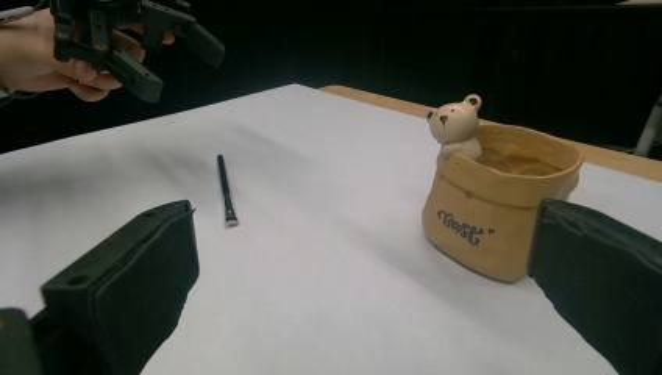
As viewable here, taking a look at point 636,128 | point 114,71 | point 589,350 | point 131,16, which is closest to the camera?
point 589,350

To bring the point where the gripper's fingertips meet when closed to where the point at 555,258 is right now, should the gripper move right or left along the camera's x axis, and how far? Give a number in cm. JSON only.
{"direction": "right", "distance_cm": 4.1}

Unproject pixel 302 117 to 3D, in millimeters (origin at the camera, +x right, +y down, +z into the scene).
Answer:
(-43, -106, 520)

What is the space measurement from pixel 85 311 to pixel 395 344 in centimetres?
16.3

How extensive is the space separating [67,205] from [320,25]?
4.241ft

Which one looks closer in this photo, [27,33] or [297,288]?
[297,288]

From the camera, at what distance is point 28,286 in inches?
9.32

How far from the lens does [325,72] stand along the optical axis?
1505 millimetres

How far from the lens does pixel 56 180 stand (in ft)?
1.247

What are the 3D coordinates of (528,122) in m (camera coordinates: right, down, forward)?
(1.068, -0.348, 1.821)

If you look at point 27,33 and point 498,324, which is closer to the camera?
point 498,324

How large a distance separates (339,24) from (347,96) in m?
0.953

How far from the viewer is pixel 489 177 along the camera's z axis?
18.5cm

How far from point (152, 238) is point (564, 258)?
0.285 feet

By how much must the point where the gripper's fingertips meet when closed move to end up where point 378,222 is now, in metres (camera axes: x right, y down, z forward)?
(0.031, 0.022, 0.167)

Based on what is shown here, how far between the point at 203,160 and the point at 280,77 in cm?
104.9

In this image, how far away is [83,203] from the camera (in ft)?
1.090

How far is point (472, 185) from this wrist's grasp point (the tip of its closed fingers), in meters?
0.110

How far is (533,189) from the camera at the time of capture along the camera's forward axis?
176 millimetres

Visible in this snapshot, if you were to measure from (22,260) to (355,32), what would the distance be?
145.7 cm

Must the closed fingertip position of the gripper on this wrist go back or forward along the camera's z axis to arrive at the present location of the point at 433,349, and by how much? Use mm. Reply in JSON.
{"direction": "forward", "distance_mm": 66}

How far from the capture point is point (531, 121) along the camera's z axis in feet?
5.949

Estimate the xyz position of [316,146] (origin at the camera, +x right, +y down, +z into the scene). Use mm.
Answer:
(-18, -51, 423)

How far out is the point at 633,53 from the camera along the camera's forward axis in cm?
148.9

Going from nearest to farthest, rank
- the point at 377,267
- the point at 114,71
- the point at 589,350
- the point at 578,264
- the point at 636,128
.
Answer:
1. the point at 578,264
2. the point at 589,350
3. the point at 377,267
4. the point at 114,71
5. the point at 636,128

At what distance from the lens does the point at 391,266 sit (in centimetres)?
23.4

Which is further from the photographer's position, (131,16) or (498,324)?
(131,16)
